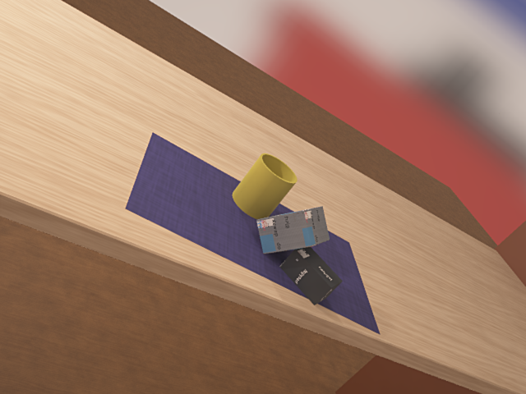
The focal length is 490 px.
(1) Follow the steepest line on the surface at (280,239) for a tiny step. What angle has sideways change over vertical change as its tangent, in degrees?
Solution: About 0 deg.
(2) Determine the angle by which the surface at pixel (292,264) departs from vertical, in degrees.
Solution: About 0 deg.
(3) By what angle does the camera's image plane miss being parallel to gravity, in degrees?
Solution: About 24 deg.
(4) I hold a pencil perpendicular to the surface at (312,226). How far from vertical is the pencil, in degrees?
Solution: About 35 deg.
